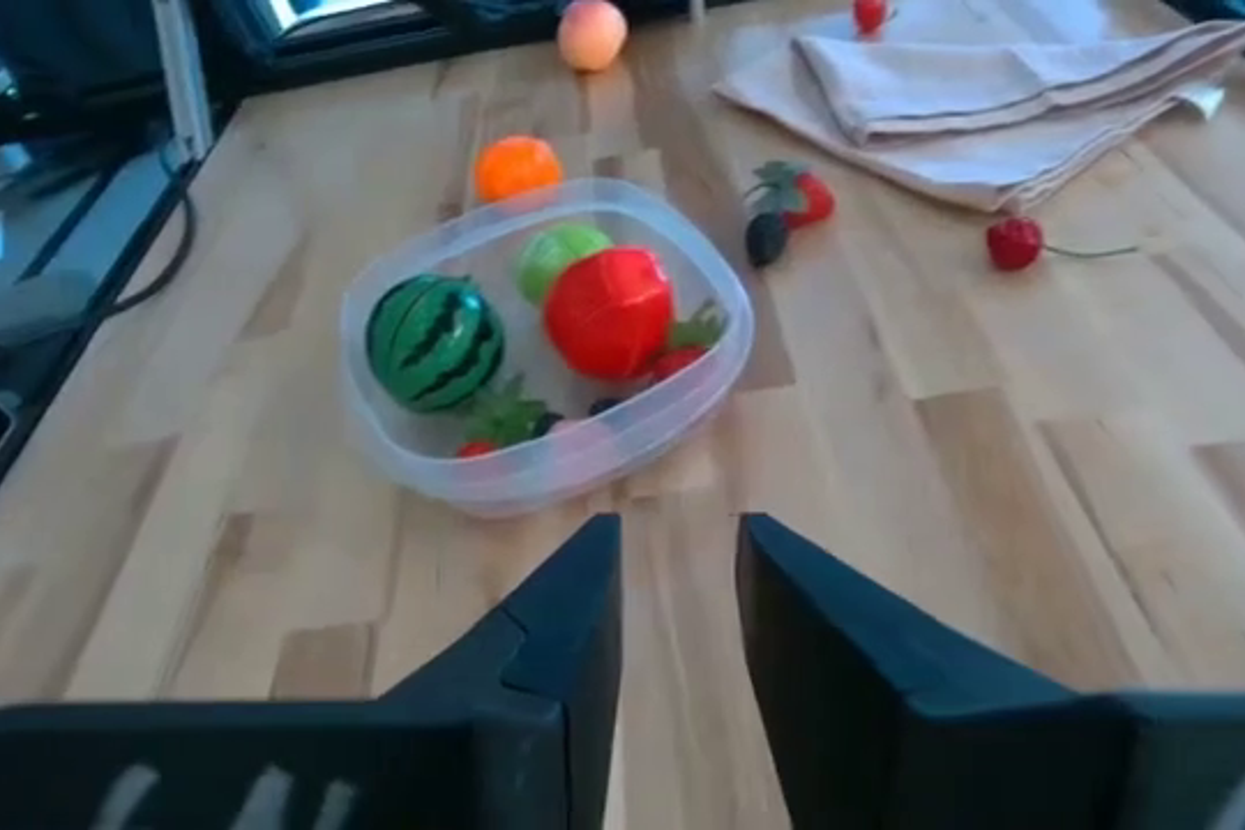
Width-wise, the striped melon at (432, 337) comes in at 6 cm.
